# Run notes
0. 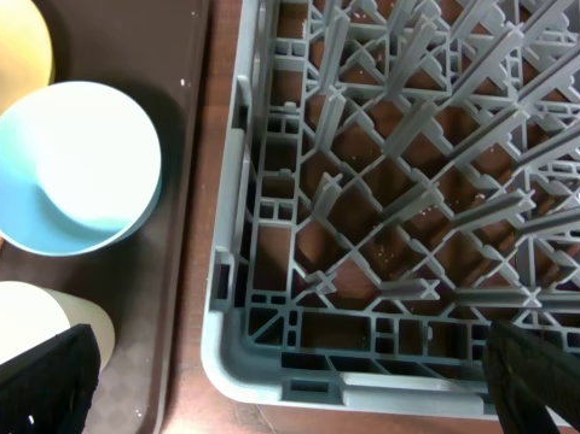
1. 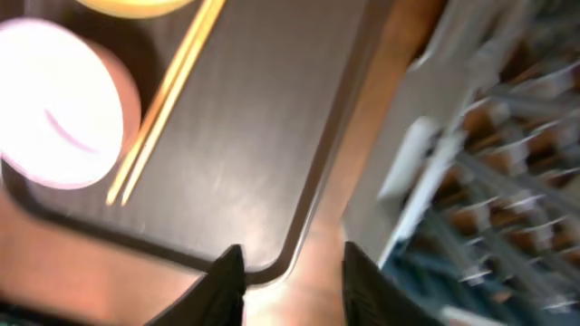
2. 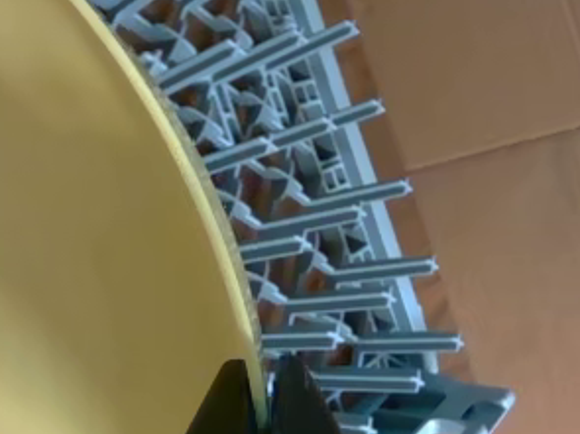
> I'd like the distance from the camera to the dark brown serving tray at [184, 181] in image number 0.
Looks like 0.297 meters.
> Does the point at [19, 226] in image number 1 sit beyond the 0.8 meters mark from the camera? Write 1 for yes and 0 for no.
0
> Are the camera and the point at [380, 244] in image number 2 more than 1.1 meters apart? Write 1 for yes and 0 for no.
0
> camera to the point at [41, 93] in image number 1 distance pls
Approximately 0.247 meters.
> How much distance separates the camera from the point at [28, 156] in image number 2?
Around 0.122 meters.
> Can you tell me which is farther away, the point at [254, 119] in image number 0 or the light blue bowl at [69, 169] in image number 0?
The more distant is the light blue bowl at [69, 169] in image number 0.
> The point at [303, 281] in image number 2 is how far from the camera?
0.432 meters from the camera.
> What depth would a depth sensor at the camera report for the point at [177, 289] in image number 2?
I'd estimate 0.118 meters.
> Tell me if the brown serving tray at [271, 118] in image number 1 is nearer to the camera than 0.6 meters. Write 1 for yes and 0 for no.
1
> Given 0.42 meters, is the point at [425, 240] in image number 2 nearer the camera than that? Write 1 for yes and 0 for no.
0
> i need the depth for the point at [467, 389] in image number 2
Close to 0.451 meters.
